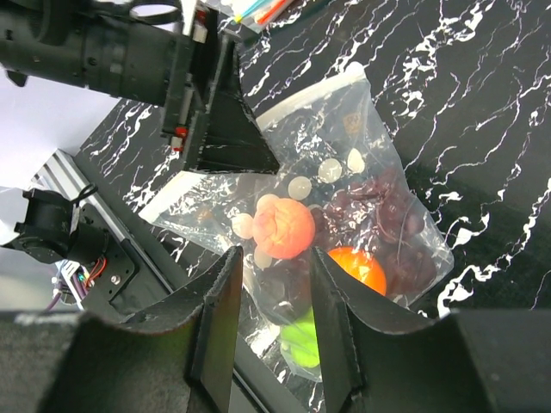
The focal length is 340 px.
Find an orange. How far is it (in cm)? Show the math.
Pixel: (360, 264)
Edges: (335, 248), (385, 280)
Size in the image = √((385 − 335)² + (280 − 248)²) = 59 px
Physical size ≈ 5.8 cm
Distance = focal length × physical size ÷ size in the image = 340 × 5.8 ÷ 59 = 33.4 cm
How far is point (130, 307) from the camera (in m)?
0.495
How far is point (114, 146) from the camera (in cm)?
65.5
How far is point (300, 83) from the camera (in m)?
0.531
